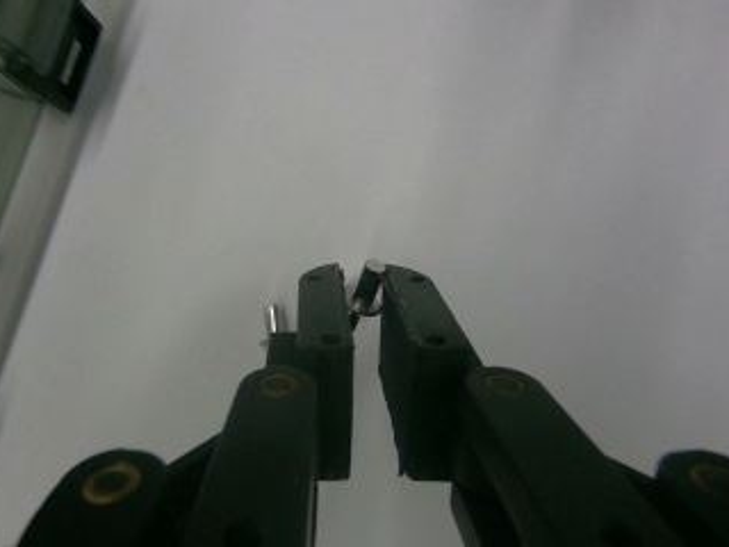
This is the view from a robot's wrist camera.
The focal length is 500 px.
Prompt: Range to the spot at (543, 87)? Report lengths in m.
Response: 0.148

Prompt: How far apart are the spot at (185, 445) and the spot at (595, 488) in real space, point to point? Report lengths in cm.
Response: 11.5

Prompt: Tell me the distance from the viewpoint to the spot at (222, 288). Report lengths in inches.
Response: 5.4

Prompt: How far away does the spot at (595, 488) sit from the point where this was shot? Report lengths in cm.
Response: 4.6

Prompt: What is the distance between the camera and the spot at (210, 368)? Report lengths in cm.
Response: 13.4

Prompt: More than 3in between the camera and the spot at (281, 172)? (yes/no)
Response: yes

